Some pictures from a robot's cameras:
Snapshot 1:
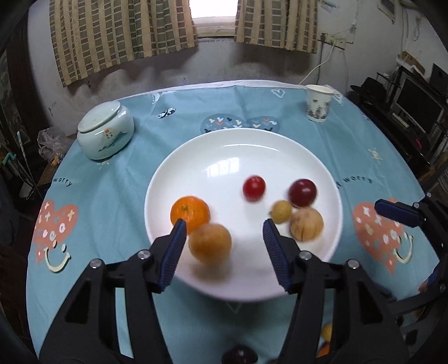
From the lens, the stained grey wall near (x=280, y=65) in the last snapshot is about 32.7 in away.
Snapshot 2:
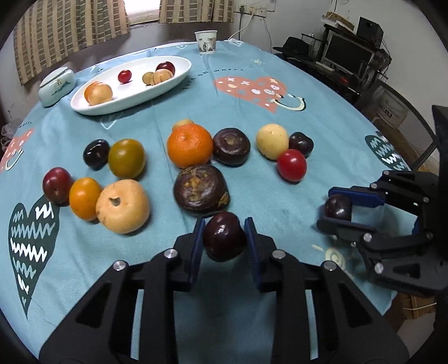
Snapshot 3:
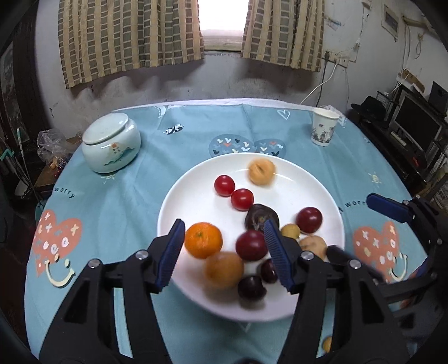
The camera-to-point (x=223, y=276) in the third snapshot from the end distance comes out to 6.3 in.
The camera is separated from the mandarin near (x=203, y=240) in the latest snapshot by 7.0 in.
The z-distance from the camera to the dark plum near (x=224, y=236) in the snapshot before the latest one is 4.1 in.
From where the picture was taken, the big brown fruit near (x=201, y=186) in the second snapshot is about 5.0 in away.
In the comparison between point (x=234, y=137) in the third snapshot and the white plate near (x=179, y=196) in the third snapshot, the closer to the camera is the white plate near (x=179, y=196) in the third snapshot.
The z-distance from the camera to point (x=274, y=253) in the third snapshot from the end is 3.6 in.
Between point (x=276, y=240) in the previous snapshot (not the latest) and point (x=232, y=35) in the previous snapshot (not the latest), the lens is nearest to point (x=276, y=240) in the previous snapshot (not the latest).
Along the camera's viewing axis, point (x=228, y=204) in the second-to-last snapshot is 5.8 in out.
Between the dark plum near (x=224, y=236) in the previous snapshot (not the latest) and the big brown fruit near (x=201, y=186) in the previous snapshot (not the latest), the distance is 1.7 in.
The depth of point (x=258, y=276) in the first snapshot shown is 6.3 in.
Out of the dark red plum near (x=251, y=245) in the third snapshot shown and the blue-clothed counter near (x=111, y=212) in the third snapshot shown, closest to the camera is the dark red plum.
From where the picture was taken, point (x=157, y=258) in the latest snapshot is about 3.0 in away.
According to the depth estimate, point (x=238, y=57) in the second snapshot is 16.4 in from the camera.
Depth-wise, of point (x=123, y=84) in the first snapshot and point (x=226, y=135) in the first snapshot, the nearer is point (x=226, y=135) in the first snapshot.
